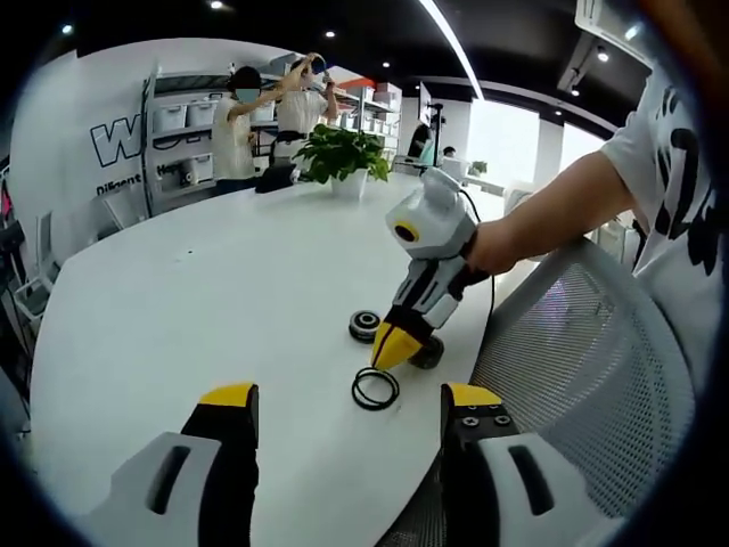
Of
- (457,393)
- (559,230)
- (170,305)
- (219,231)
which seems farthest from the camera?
(219,231)

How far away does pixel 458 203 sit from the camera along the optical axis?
0.679ft

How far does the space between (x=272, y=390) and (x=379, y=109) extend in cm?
460.5

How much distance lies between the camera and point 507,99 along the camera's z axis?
3.22 metres

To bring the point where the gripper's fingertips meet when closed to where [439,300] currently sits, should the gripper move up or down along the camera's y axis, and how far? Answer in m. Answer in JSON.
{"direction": "up", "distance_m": 0.039}

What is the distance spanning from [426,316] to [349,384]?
0.350 ft

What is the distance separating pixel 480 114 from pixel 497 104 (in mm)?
488

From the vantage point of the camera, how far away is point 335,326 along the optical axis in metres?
0.31

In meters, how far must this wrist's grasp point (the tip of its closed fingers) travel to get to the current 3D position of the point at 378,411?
0.12

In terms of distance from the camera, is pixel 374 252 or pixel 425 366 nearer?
pixel 425 366

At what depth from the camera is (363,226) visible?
65.4 centimetres

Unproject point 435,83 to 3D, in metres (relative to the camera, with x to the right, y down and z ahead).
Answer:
(1.614, -4.223, 3.806)

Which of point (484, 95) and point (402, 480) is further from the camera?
point (484, 95)

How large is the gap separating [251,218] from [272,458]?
2.279 feet

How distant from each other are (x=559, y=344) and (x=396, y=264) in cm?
32.9

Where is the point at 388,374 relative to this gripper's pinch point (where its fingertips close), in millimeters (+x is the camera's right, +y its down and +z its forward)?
(26, 45, 128)

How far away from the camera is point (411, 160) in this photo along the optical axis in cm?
202.2

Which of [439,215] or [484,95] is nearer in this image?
[439,215]

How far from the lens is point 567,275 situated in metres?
0.23

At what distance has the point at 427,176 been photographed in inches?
7.98

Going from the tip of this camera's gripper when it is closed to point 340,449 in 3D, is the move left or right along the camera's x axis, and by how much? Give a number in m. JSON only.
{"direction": "left", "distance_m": 0.022}

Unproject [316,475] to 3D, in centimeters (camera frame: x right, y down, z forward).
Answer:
(-3.7, 16.1, 14.6)

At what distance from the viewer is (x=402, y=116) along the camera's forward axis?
4.30 m

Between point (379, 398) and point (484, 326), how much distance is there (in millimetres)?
198

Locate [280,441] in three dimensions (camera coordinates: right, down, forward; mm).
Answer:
(-71, 145, 169)

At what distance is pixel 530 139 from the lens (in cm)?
337.9

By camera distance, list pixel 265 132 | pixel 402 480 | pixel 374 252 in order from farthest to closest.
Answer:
pixel 265 132
pixel 374 252
pixel 402 480
